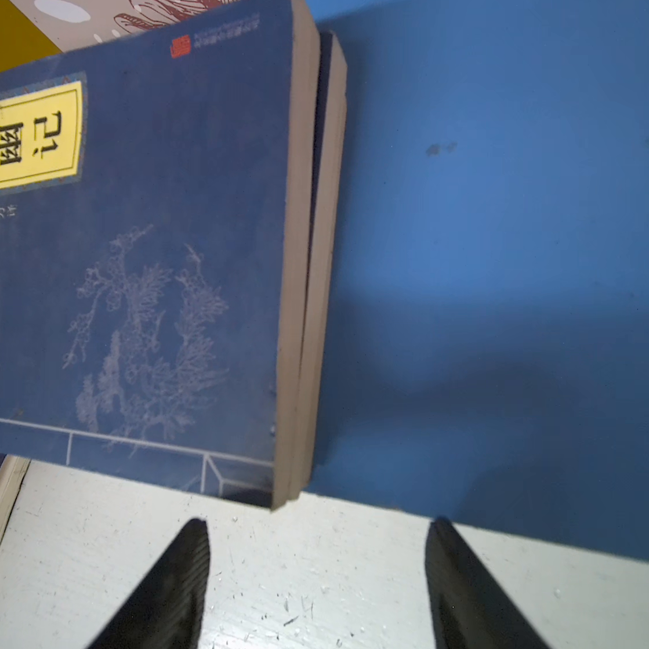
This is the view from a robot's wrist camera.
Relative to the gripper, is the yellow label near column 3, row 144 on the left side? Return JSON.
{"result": true}
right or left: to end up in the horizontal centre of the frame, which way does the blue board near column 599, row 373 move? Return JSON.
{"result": "left"}
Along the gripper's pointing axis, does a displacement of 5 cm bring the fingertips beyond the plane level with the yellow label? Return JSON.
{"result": false}
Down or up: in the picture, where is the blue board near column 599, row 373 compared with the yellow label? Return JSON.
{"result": "down"}
